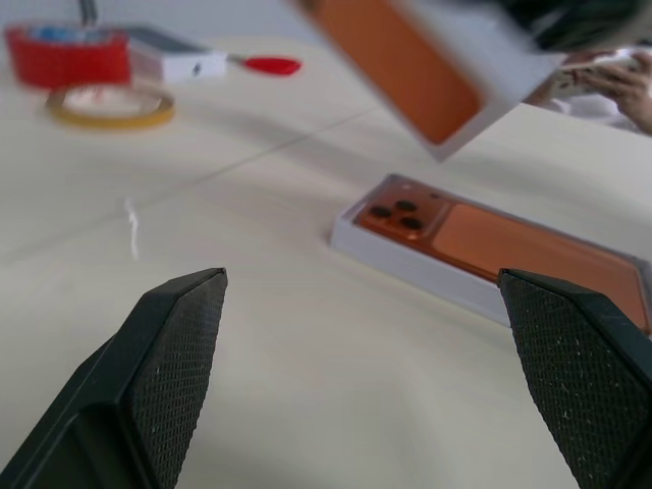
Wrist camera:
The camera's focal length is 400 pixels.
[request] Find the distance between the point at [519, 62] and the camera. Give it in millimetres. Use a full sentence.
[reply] From the viewpoint of this photo, the point at [519, 62] is 186 mm away.
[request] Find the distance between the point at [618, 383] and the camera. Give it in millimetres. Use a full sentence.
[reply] From the viewpoint of this photo, the point at [618, 383] is 61 mm away.
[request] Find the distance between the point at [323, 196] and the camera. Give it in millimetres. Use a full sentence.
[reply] From the viewpoint of this photo, the point at [323, 196] is 294 mm away.
